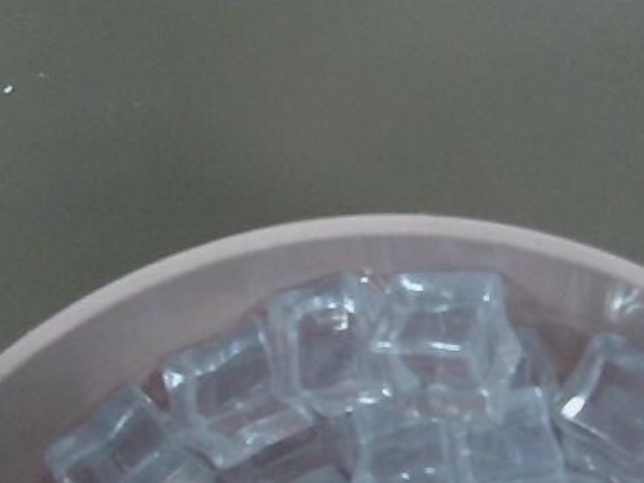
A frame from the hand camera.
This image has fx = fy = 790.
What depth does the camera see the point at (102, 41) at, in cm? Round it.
The depth is 24 cm.

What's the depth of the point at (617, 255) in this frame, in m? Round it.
I'd estimate 0.23 m.

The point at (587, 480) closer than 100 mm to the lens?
no

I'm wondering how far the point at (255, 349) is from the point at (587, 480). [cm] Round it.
Somewhere around 7 cm.

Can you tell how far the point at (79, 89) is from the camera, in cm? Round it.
It's about 24 cm away.

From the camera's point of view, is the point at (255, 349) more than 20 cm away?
no

